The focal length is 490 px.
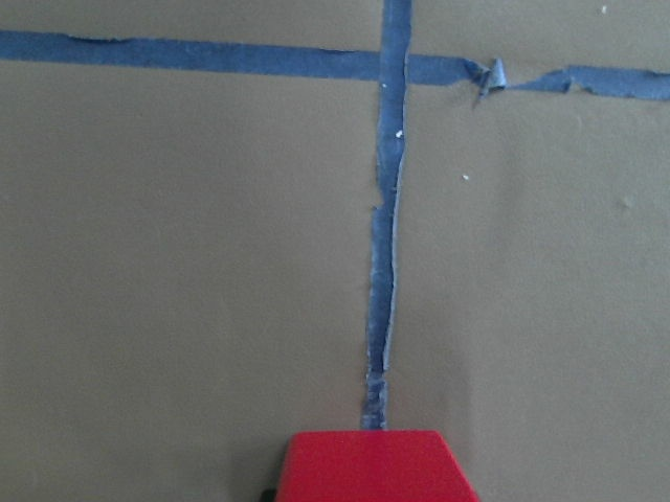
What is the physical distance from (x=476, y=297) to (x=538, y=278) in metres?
0.022

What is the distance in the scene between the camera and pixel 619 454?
0.164 m

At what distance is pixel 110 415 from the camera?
0.161 m

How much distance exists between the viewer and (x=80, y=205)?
0.529ft

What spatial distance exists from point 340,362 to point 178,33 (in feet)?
0.403

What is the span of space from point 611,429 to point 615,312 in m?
0.040

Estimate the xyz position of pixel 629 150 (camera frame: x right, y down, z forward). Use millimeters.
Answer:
(101, -36, 166)

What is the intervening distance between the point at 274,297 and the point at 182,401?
0.151 feet

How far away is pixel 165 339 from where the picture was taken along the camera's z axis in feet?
0.530

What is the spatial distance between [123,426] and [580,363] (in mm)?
155

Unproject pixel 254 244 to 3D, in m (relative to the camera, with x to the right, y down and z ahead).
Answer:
(-0.027, -0.003, 0.163)

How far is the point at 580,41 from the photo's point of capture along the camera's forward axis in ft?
0.546

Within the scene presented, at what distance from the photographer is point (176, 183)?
16.2 cm

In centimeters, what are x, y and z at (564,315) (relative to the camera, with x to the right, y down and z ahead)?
(7.8, 2.1, 16.5)

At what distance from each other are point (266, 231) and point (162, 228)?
0.113 feet

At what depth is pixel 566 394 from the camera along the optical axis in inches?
6.47

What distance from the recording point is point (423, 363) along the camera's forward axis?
16.3 centimetres

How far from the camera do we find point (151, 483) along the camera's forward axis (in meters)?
0.161
